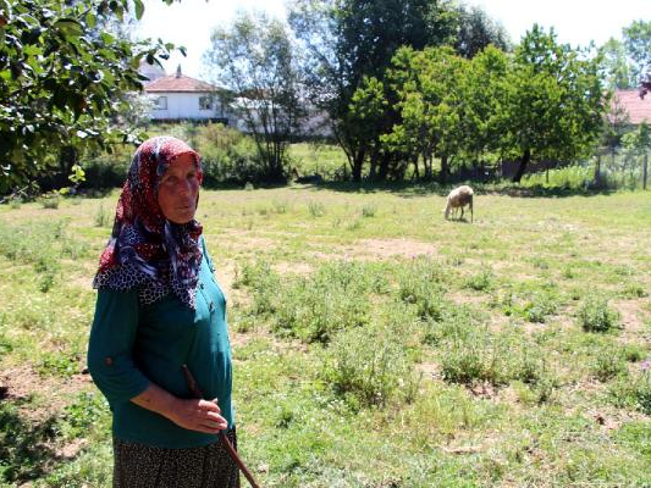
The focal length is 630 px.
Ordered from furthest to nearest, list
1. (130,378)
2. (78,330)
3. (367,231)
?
(367,231)
(78,330)
(130,378)

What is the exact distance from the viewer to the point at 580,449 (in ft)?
13.5

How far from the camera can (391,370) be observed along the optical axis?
528 centimetres

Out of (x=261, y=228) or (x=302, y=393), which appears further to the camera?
(x=261, y=228)

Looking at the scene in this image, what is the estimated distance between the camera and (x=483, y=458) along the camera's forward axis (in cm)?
400

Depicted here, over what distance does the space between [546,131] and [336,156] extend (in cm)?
1857

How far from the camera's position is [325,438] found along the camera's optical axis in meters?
4.28

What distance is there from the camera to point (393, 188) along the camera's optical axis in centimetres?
2889

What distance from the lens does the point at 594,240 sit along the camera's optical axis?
12.6m

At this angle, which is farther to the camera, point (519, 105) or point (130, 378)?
point (519, 105)

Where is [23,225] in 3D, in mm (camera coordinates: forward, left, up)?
(15464, 7303, 459)

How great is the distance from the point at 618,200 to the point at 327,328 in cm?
1732

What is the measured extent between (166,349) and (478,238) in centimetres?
1147

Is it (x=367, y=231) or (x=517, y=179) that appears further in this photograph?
(x=517, y=179)

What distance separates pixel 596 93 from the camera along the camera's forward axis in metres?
26.0

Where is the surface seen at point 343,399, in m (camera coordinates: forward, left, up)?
(5.01, -0.15, -1.24)

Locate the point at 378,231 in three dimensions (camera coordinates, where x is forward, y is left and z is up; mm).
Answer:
(14141, -1179, 288)

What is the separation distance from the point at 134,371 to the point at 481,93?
2732 cm

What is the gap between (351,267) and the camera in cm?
966

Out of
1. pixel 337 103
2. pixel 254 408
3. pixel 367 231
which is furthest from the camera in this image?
pixel 337 103

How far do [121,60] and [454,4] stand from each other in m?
35.8

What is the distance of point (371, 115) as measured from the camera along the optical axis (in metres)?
31.1

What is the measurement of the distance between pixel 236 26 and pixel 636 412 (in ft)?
108
